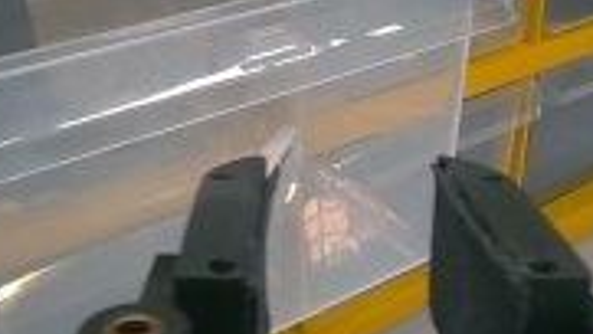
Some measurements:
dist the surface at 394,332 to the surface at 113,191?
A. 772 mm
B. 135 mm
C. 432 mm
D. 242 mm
D
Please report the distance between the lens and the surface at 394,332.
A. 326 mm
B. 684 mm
A
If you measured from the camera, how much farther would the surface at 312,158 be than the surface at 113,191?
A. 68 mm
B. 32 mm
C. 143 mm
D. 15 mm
B
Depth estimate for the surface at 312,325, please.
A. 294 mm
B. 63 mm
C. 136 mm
A
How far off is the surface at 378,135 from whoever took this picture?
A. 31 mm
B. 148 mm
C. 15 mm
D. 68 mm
B
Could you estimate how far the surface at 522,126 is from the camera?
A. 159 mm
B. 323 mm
B
